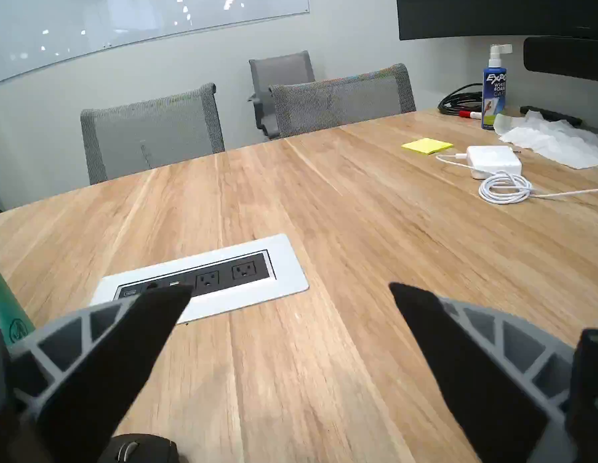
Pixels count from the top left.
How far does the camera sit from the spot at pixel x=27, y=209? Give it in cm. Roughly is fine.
70 cm.

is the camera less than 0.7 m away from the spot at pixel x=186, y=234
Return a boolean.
True

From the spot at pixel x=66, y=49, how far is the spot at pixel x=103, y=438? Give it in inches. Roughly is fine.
108 in.

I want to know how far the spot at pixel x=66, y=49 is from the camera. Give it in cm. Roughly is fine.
190 cm.

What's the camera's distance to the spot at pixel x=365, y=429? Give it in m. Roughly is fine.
0.21 m.

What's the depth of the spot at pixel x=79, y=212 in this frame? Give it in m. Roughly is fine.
0.62 m.

